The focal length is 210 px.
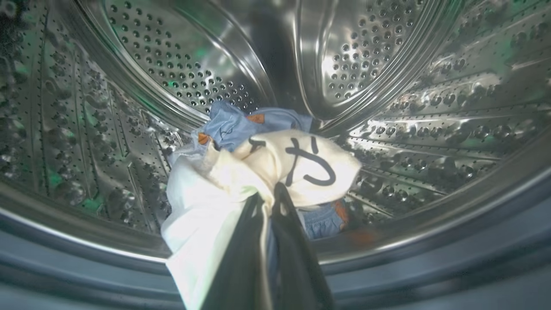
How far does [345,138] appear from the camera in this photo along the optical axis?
34.5 centimetres

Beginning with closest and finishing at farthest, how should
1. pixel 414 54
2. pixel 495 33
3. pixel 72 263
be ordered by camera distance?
pixel 72 263 → pixel 495 33 → pixel 414 54

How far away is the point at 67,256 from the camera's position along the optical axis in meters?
0.119

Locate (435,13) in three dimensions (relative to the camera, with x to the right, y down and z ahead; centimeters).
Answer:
(19.4, -16.6, 24.0)

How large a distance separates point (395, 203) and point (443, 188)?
50mm

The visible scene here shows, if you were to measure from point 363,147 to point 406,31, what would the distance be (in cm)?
16.3

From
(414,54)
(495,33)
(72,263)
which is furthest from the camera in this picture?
(414,54)

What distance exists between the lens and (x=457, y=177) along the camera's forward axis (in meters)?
0.206

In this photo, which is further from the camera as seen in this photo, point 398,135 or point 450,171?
point 398,135

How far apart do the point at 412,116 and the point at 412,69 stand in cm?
6.5

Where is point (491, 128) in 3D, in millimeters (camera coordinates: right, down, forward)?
(216, -22, 198)

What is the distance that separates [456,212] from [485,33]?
0.226 m

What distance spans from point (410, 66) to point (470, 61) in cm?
6.6

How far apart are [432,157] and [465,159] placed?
3.1cm

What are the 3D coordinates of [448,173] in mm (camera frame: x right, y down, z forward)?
(183, 24, 214)

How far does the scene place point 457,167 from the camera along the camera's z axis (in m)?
0.210

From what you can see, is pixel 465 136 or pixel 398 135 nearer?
pixel 465 136

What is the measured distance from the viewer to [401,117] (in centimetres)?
28.5

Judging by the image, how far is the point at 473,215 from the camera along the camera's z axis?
0.105 m

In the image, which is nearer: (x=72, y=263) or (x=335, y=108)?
(x=72, y=263)

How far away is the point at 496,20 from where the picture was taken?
197 mm

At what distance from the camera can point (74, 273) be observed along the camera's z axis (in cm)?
11.6

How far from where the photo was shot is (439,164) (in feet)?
0.740
